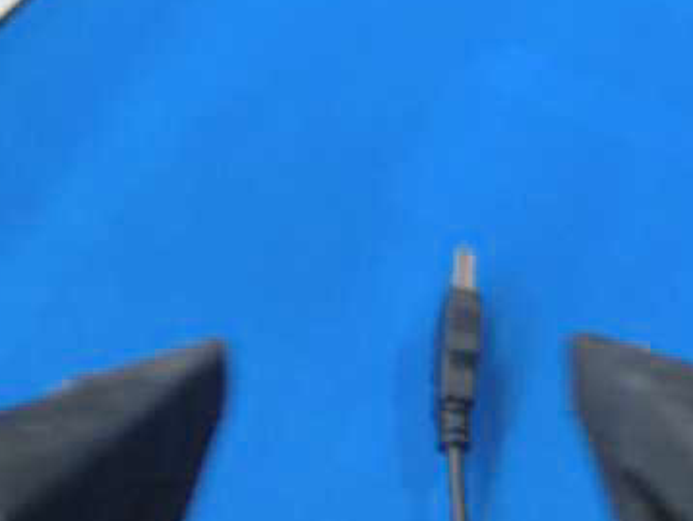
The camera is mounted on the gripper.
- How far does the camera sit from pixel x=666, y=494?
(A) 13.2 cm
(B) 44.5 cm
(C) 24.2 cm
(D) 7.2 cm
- A
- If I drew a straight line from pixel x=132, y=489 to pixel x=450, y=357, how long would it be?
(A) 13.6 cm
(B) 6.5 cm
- A
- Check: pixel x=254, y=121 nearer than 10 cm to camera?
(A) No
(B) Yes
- A
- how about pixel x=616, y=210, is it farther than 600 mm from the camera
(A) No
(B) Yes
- A
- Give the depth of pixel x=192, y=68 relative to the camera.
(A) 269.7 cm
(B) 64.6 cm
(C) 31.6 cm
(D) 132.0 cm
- C
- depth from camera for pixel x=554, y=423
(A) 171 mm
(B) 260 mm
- B
